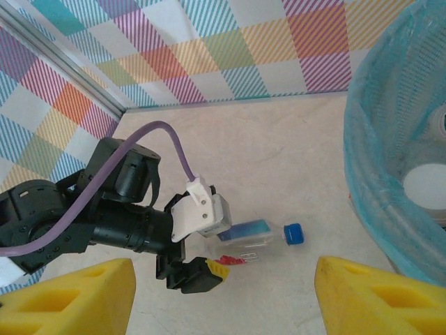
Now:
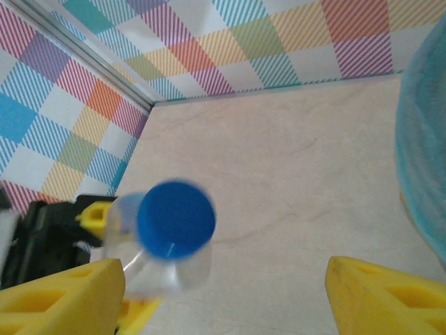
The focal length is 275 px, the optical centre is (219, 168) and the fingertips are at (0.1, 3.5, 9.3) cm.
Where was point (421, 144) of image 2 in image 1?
[364, 141]
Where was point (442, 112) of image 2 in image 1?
[387, 119]
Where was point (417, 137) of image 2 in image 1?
[360, 135]
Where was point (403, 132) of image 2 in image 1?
[349, 131]
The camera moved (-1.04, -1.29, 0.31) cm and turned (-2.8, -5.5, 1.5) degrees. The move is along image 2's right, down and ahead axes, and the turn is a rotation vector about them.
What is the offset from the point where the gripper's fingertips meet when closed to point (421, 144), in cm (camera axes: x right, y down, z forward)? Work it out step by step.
In image 1: (364, 141)
Lens distortion: small
Corrected for the turn = (364, 141) rotated by (2.8, 5.5, -1.5) degrees = (400, 121)
Disparity in y = 121 - 144 = -23 px
Pixels from centre = 121 - 168 = -47 px
Depth = (focal length · move down - pixels from centre · move ahead) / disparity = (275 · (-1.29) - (-47) · 0.31) / (-23) = (-354.75 - (-14.57)) / (-23) = -340.18 / (-23) = 14.8 cm
Right of the camera = (x - centre x) · depth / focal length = (421 - 219) · 14.8 / 275 = 10.9 cm
Down from the camera = (y - centre y) · depth / focal length = (144 - 168) · 14.8 / 275 = -1.3 cm
Offset = (right, down, depth) - fingertips = (10.9, -1.3, 14.8) - (0.1, 3.5, 9.3) = (10.8, -4.8, 5.5) cm
If I closed now, would that point be between the fingertips? no
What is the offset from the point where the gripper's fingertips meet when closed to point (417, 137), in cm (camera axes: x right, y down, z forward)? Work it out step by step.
In image 1: (360, 135)
Lens distortion: small
Corrected for the turn = (360, 135) rotated by (2.8, 5.5, -1.5) degrees = (395, 115)
Disparity in x = 395 - 417 = -22 px
Pixels from centre = 395 - 219 = 176 px
Depth = (focal length · move right - pixels from centre · move ahead) / disparity = (275 · (-1.04) - 176 · 0.31) / (-22) = (-286 - 54.56) / (-22) = -340.56 / (-22) = 15.5 cm
Right of the camera = (x - centre x) · depth / focal length = (417 - 219) · 15.5 / 275 = 11.2 cm
Down from the camera = (y - centre y) · depth / focal length = (137 - 168) · 15.5 / 275 = -1.7 cm
Offset = (right, down, depth) - fingertips = (11.2, -1.7, 15.5) - (0.1, 3.5, 9.3) = (11.1, -5.2, 6.2) cm
If I closed now, would that point be between the fingertips? no
